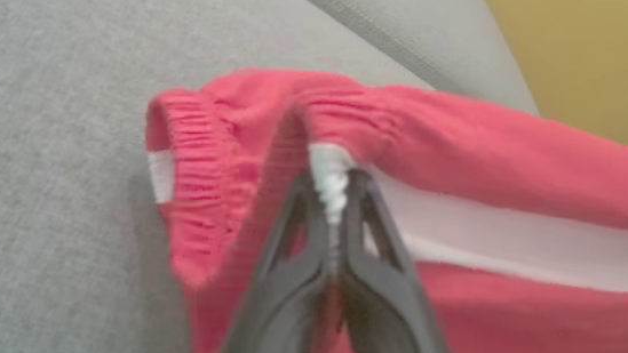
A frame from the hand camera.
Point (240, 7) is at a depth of 13 in.
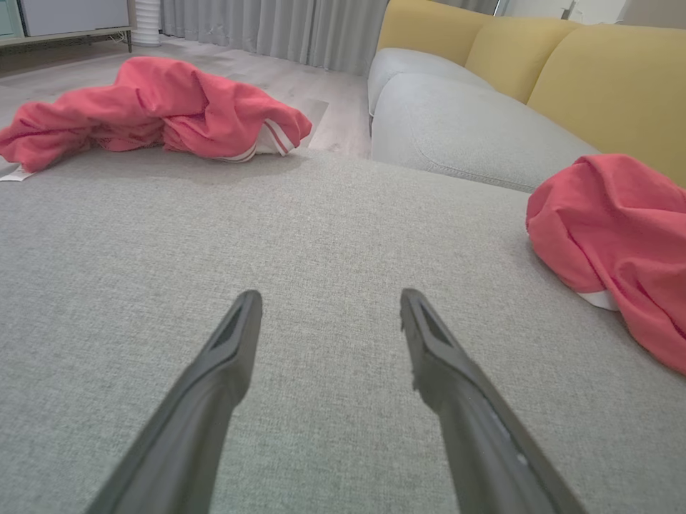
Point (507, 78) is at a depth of 68 in.
